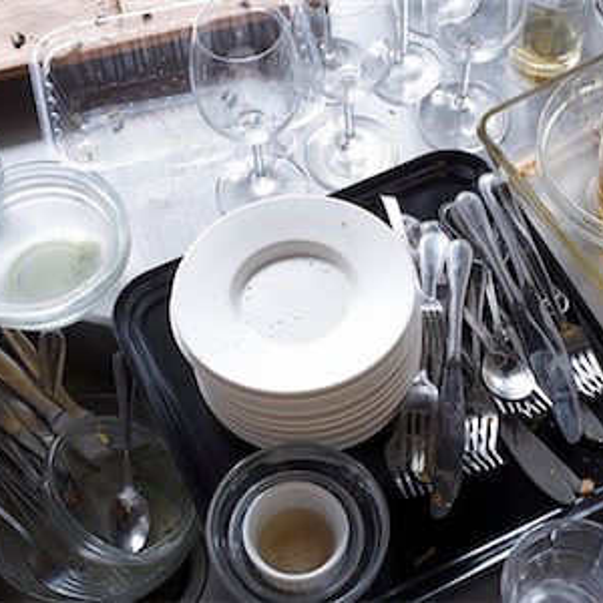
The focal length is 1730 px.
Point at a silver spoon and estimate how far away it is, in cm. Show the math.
Location: (127, 495)
Edge pixels: (121, 352), (131, 551)
Size in pixels = √((131 - 121)² + (551 - 352)²) = 199 px
Actual size ≈ 14.5 cm
Distance from the camera = focal length · actual size / size in pixels = 1730 · 14.5 / 199 = 126.1 cm
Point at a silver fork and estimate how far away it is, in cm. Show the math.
Location: (423, 384)
Edge pixels: (407, 497), (437, 230)
Size in pixels = √((437 - 407)² + (497 - 230)²) = 269 px
Actual size ≈ 17.5 cm
Distance from the camera = focal length · actual size / size in pixels = 1730 · 17.5 / 269 = 112.5 cm
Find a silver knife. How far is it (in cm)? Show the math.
Location: (451, 390)
Edge pixels: (443, 515), (461, 240)
Size in pixels = √((461 - 443)² + (515 - 240)²) = 276 px
Actual size ≈ 17.6 cm
Distance from the camera = focal length · actual size / size in pixels = 1730 · 17.6 / 276 = 110.3 cm
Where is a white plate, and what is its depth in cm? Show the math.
Location: (294, 294)
Edge pixels: (169, 312), (415, 278)
Size in pixels = √((415 - 169)² + (312 - 278)²) = 248 px
Actual size ≈ 15.9 cm
Distance from the camera = focal length · actual size / size in pixels = 1730 · 15.9 / 248 = 110.9 cm
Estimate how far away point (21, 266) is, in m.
1.232
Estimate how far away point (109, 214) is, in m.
1.245
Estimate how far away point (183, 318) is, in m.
1.096
